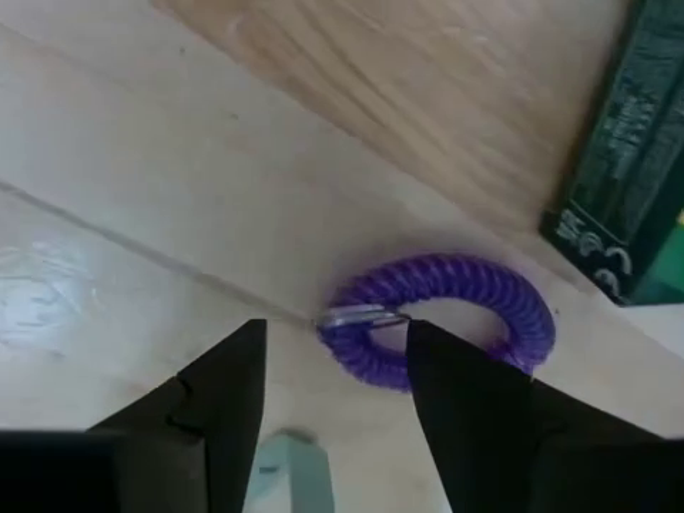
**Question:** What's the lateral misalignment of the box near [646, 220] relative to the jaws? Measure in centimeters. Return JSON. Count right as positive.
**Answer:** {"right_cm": 4.8}

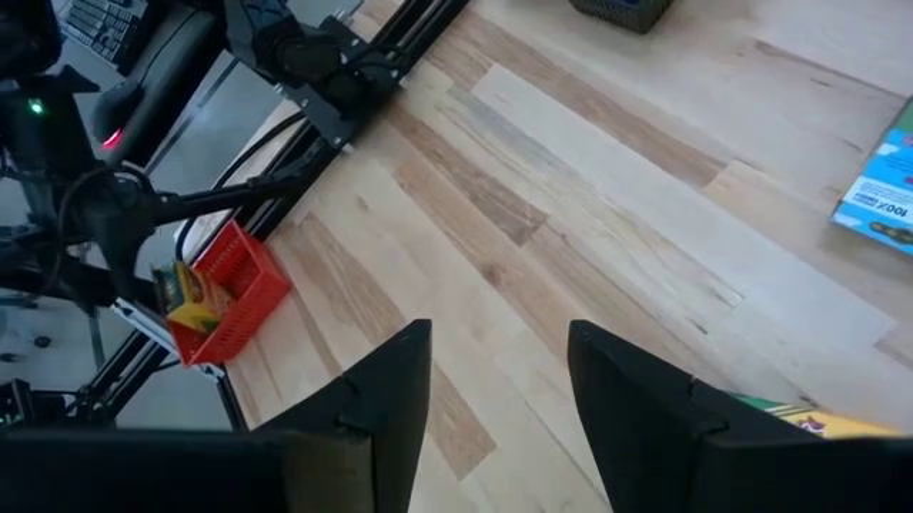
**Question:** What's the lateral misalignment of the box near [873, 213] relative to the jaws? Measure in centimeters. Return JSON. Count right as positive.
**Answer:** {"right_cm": 25.2}

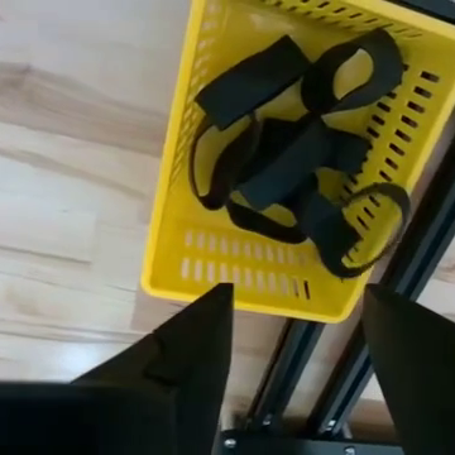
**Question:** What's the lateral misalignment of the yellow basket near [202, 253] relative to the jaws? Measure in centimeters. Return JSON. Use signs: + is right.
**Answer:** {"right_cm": -4.4}

